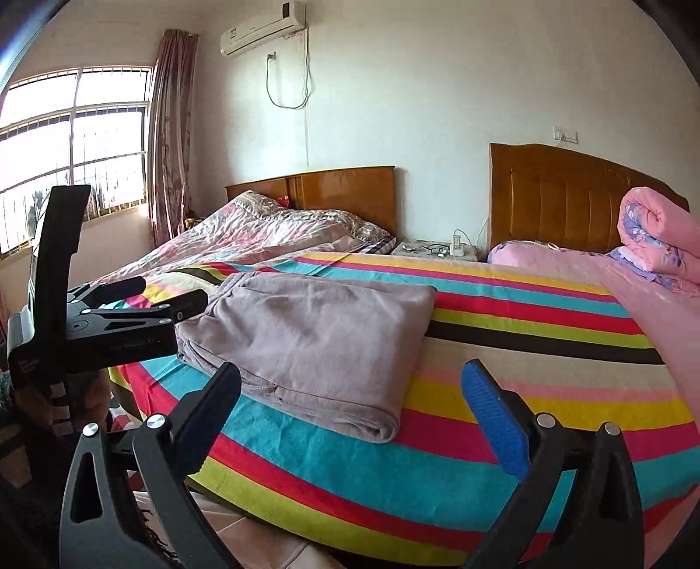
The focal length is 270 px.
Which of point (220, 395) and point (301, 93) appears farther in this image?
point (301, 93)

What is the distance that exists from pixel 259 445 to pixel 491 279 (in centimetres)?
51.9

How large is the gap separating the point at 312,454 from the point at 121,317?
0.182 meters

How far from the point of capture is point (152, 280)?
1.859 feet

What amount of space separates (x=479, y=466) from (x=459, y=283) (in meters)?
0.393

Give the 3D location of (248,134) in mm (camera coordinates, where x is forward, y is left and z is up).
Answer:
(1905, 892, 1322)

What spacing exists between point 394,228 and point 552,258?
40.47 inches

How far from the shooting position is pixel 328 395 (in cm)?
20.8

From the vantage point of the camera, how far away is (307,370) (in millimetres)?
239

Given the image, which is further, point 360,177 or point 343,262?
point 360,177

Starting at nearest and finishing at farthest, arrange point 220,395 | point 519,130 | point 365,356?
point 220,395 → point 365,356 → point 519,130

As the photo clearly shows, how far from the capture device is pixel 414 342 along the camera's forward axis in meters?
0.288

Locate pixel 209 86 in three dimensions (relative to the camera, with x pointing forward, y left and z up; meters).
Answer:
(1.831, 1.436, 2.036)

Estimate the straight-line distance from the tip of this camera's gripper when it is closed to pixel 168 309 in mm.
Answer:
121

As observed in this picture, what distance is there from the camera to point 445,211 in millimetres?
1611

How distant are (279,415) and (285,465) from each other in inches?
2.38

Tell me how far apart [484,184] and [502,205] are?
0.204 meters

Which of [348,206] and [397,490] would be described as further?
[348,206]

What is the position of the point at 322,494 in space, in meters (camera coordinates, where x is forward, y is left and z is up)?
(0.162, 0.023, -0.157)

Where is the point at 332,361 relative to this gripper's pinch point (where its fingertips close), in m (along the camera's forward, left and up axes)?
(0.118, 0.020, -0.031)

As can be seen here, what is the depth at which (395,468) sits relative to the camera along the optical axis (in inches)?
7.11

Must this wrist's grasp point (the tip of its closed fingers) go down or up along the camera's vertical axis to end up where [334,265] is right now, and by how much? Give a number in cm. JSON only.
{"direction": "up", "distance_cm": 9.6}

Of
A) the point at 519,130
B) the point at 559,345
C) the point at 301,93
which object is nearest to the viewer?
the point at 559,345

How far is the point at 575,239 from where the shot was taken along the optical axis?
3.765 feet

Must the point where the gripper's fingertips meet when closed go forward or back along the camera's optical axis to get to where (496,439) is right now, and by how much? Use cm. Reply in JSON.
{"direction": "back", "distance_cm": 5.7}

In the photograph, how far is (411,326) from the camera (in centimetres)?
30.5

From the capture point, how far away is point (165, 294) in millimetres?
488
